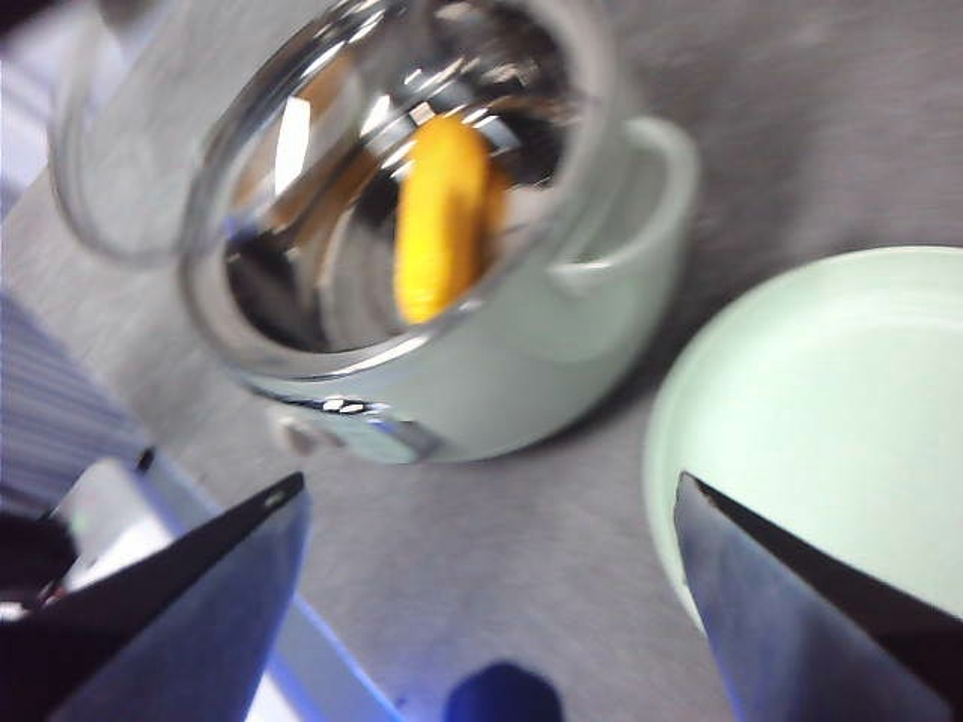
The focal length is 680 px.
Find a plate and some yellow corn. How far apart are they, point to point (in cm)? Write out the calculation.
Plate: pixel (841, 420), depth ~ 30.0 cm
Yellow corn: pixel (437, 217), depth ~ 35.1 cm
Offset across the image ~ 20.8 cm
Depth offset = 35.1 - 30.0 = 5.1 cm
Distance = sqrt(offset across the image**2 + depth offset**2) = sqrt(20.8**2 + 5.1**2) = 21.4 cm
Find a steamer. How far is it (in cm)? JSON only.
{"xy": [497, 363], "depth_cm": 27.4}
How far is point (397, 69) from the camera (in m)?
0.392
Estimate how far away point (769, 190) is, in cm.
36.7
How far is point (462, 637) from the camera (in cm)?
35.0
